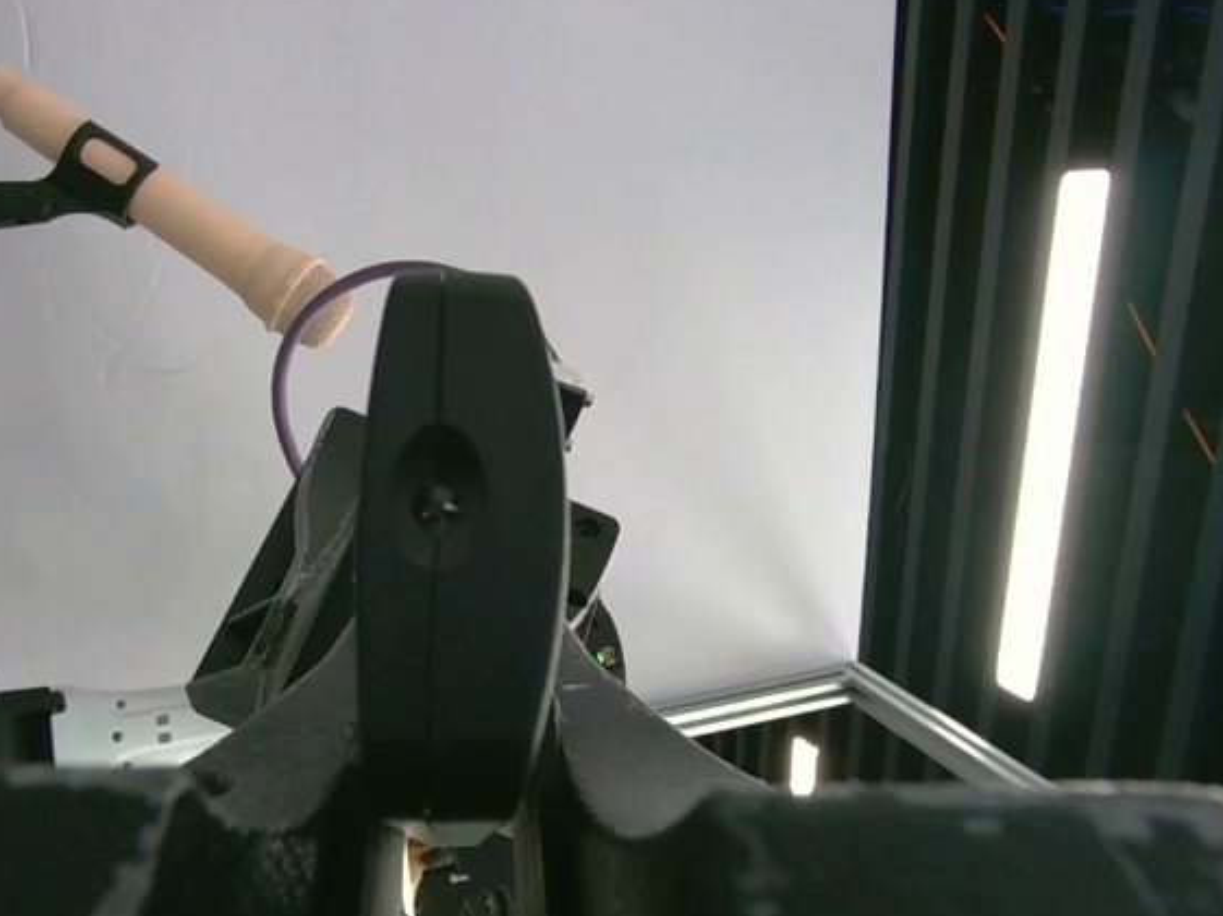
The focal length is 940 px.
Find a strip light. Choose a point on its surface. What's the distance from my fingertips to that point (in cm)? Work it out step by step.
Where the fingertips would meet: at (458, 602), depth ≈ 14.9 cm
Strip light: at (1054, 435), depth ≈ 208.4 cm
Forward = object depth − fingertip depth = 208.4 − 14.9 = 193.5 cm
Right of the fingertips ≈ 130.3 cm
Down from the fingertips ≈ -11.6 cm
Straight-line distance = √(forward² + right² + down²) = √(193.5² + 130.3² + (-11.6)²) = 233.6 cm
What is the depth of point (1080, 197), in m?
2.00
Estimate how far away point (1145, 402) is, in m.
2.06
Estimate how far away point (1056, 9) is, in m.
2.09
